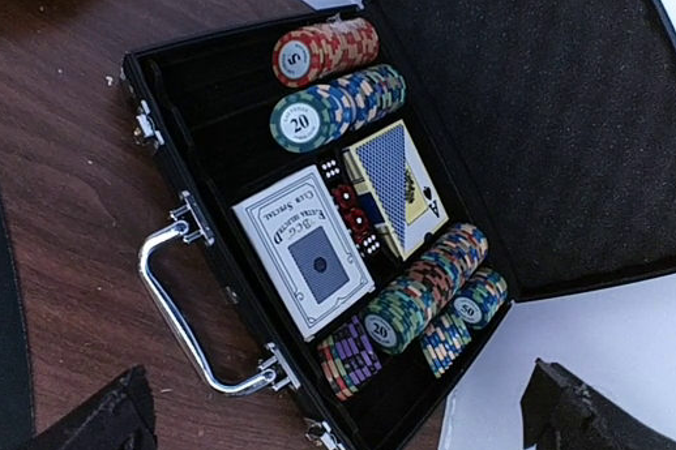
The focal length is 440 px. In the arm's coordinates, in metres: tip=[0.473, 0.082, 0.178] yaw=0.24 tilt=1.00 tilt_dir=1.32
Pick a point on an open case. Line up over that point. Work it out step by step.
Open case: pixel (539, 75)
Spot straight below the gripper: (167, 365)
Offset right in the picture ≈ 0.197 m
Offset up in the picture ≈ 0.187 m
Picture right, in the arm's axes = (cos(yaw), sin(yaw)) = (cos(0.24), sin(0.24)) = (0.971, 0.238)
Picture up, in the arm's axes = (-sin(yaw), cos(yaw)) = (-0.238, 0.971)
Move = offset right × picture right + offset up × picture up = 0.197 × (0.971, 0.238) + 0.187 × (-0.238, 0.971) = (0.147, 0.228) m
Goal = tip + move = (0.473, 0.082) + (0.147, 0.228) = (0.620, 0.310) m
Distance to move = √(0.147² + 0.228²) = 0.271 m
Already lined up (within 0.02 m)? 0.271 ≥ 0.02, so no
